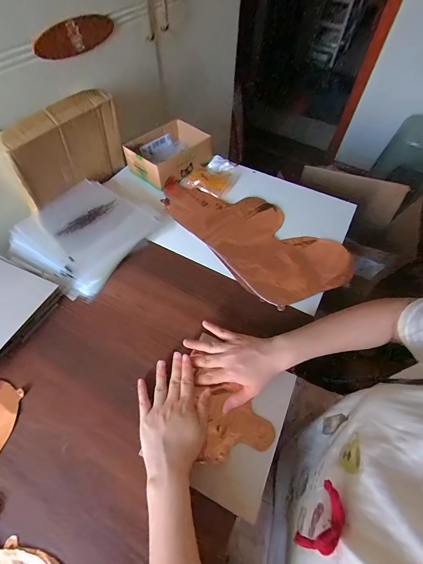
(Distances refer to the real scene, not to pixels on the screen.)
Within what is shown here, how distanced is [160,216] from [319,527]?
21.48 inches

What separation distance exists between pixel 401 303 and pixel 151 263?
42.9 centimetres

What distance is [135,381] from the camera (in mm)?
413

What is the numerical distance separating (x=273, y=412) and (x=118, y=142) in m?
0.67

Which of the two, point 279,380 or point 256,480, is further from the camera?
point 279,380

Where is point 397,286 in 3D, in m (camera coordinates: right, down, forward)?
(0.481, 0.012, 0.689)

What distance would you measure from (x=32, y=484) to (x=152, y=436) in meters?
0.16

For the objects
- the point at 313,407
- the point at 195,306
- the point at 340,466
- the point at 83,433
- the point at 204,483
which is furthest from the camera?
the point at 313,407

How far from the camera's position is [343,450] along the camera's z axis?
0.939ft

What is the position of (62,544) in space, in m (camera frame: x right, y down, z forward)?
(-0.173, 0.305, 0.309)

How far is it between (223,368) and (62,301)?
0.32 meters

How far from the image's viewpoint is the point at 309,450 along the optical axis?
39.6 centimetres

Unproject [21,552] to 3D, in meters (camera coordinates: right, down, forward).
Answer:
(-0.217, 0.309, 0.304)

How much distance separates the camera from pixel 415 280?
666 millimetres

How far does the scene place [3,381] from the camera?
406 mm

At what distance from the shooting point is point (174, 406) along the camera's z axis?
14.51 inches

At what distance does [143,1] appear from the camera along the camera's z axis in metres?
0.58

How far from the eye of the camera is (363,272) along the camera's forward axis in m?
0.72

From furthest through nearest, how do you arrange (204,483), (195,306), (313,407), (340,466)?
(313,407) → (195,306) → (204,483) → (340,466)

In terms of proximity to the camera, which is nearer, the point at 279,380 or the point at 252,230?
the point at 279,380

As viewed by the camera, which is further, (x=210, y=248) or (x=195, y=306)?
(x=210, y=248)

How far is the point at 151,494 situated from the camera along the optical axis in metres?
0.30

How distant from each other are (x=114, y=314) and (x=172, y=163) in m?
0.40
